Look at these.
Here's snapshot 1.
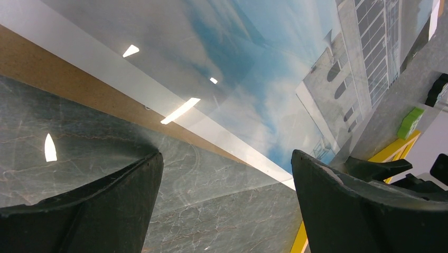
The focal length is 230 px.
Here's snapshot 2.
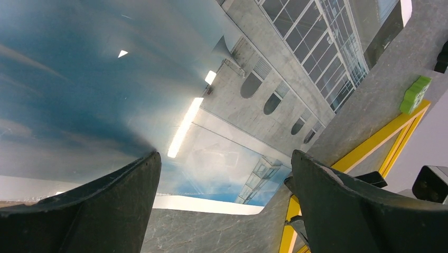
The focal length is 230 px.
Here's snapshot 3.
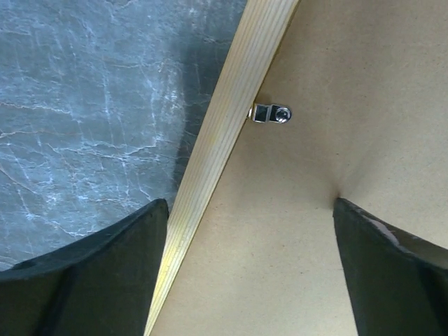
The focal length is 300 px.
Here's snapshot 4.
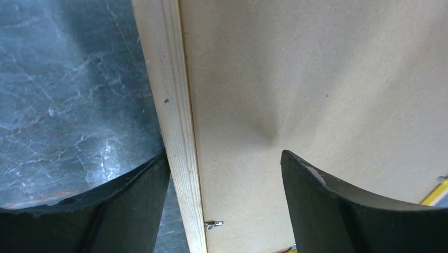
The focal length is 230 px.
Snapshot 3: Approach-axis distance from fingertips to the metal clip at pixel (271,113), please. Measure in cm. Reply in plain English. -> The forward offset of the metal clip at pixel (271,113) from the gripper's fingertips along the tool axis is 2.2cm.
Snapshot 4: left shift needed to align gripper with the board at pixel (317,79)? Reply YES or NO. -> NO.
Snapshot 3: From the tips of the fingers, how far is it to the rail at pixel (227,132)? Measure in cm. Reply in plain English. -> The distance separating the rail at pixel (227,132) from the fingertips is 3.8cm.
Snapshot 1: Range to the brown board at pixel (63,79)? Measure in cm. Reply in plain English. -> Along the camera's viewing axis, the brown board at pixel (63,79) is 9.8cm out.
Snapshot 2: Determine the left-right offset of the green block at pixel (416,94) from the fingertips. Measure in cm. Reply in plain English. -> Laterally, the green block at pixel (416,94) lies away from the gripper tips by 34.5cm to the right.
